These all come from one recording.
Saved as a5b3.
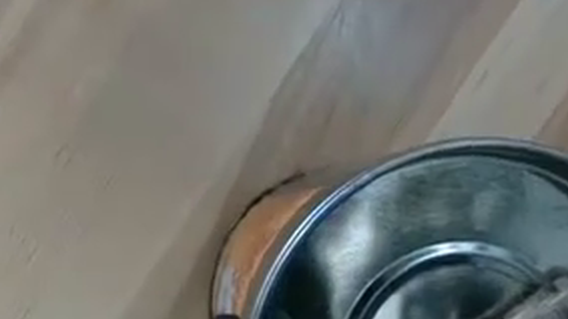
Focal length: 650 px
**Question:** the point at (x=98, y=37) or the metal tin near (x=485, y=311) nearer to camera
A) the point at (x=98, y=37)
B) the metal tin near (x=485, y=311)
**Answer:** B) the metal tin near (x=485, y=311)

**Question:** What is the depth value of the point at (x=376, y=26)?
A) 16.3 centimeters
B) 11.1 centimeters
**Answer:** A) 16.3 centimeters

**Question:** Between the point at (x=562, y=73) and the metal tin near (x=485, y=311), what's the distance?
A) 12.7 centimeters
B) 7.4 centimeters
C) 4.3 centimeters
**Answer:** B) 7.4 centimeters

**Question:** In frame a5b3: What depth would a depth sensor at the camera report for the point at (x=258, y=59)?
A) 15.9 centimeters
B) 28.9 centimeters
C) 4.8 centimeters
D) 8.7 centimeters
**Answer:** A) 15.9 centimeters

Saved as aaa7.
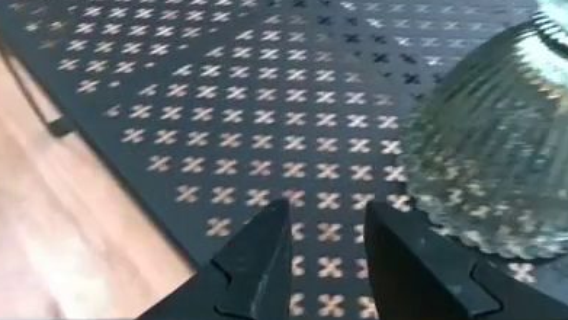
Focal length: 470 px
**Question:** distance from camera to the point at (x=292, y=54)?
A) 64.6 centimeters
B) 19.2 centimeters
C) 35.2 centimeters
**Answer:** B) 19.2 centimeters

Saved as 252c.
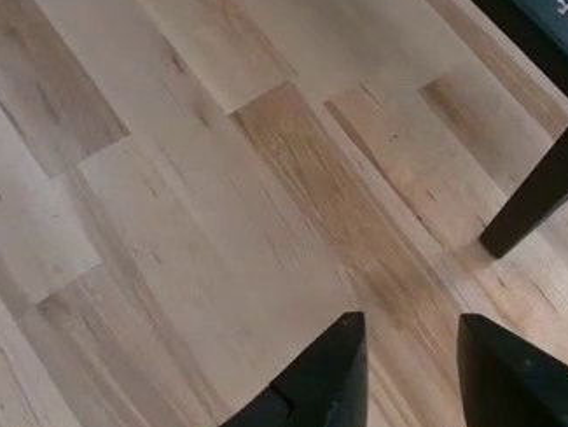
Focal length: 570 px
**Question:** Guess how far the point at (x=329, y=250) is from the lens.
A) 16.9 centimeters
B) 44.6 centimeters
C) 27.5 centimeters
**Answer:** C) 27.5 centimeters

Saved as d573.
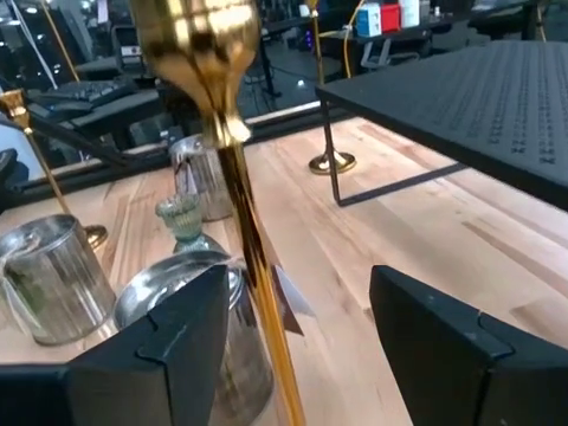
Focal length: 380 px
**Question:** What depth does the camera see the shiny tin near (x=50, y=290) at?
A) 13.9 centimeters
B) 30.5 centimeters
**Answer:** B) 30.5 centimeters

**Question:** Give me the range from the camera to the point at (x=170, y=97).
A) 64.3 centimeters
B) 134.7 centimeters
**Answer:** A) 64.3 centimeters

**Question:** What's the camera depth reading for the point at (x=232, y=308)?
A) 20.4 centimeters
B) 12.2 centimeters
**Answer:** A) 20.4 centimeters

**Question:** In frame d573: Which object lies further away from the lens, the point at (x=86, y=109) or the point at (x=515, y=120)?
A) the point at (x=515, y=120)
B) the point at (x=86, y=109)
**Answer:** B) the point at (x=86, y=109)

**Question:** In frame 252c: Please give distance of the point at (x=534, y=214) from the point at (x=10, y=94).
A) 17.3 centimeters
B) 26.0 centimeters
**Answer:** B) 26.0 centimeters

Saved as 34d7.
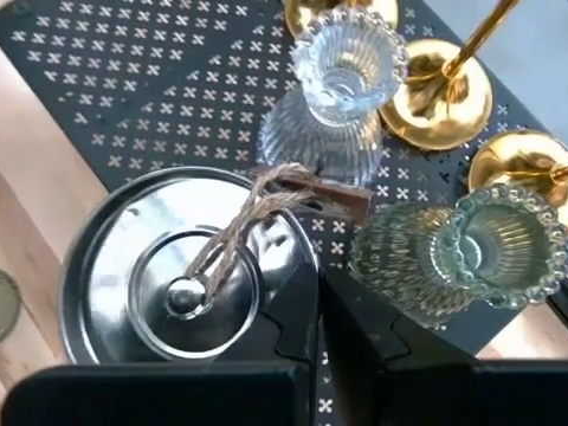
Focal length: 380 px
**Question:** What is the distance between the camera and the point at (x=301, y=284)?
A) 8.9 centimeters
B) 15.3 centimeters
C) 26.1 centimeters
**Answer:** A) 8.9 centimeters

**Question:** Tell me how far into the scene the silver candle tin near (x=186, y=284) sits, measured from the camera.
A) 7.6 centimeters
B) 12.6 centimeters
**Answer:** B) 12.6 centimeters

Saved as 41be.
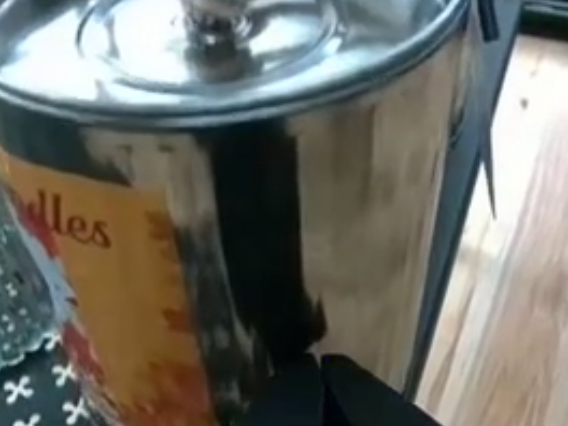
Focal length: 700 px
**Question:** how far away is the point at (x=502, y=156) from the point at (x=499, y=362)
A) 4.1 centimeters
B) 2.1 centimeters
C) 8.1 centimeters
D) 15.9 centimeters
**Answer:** D) 15.9 centimeters

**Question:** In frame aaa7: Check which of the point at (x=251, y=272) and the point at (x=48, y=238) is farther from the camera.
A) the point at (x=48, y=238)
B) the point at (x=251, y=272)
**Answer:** A) the point at (x=48, y=238)

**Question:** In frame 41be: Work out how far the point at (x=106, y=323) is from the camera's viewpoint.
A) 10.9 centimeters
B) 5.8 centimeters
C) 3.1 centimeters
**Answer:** A) 10.9 centimeters

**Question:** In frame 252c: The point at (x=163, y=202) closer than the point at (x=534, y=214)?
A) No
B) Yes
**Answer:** A) No

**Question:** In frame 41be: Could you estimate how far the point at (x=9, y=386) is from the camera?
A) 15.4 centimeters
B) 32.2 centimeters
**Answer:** A) 15.4 centimeters

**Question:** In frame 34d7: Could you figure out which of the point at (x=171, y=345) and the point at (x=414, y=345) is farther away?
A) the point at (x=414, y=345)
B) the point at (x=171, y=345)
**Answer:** B) the point at (x=171, y=345)

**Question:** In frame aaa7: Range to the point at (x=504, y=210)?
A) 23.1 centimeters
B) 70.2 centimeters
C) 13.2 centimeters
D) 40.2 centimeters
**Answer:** C) 13.2 centimeters

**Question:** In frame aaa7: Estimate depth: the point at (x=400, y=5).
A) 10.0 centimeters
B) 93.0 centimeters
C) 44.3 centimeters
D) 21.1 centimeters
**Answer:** D) 21.1 centimeters

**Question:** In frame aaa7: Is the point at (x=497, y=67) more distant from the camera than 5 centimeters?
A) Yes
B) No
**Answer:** A) Yes

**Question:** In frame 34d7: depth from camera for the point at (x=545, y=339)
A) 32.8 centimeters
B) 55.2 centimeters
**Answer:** A) 32.8 centimeters

